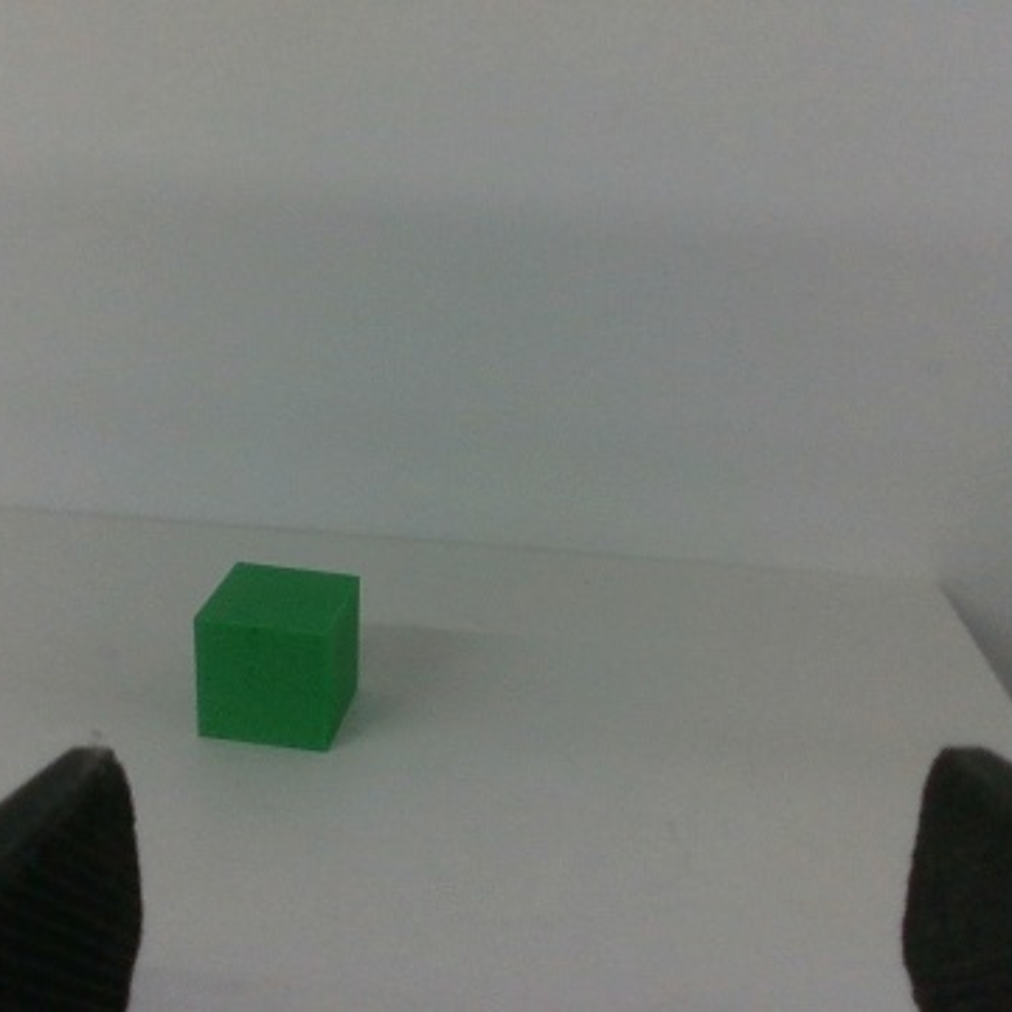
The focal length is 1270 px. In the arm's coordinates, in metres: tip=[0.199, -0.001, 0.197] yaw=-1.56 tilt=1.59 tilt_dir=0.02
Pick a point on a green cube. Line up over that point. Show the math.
Green cube: pixel (276, 653)
Where the gripper would land: below the picture
Gap right in the picture: about -0.068 m
Gap up in the picture: about 0.323 m
Picture right, in the arm's axes = (cos(yaw), sin(yaw)) = (cos(-1.56), sin(-1.56)) = (0.011, -1.000)
Picture up, in the arm's axes = (-sin(yaw), cos(yaw)) = (1.000, 0.011)
Move = gap right * picture right + gap up * picture up = -0.068 * (0.011, -1.000) + 0.323 * (1.000, 0.011) = (0.322, 0.072) m
Goal = tip + move = (0.199, -0.001) + (0.322, 0.072) = (0.521, 0.071) m
Length of the move = sqrt(0.322^2 + 0.072^2) = 0.330 m
Lined up before the move (within 0.02 m)? 0.330 >= 0.02, so no
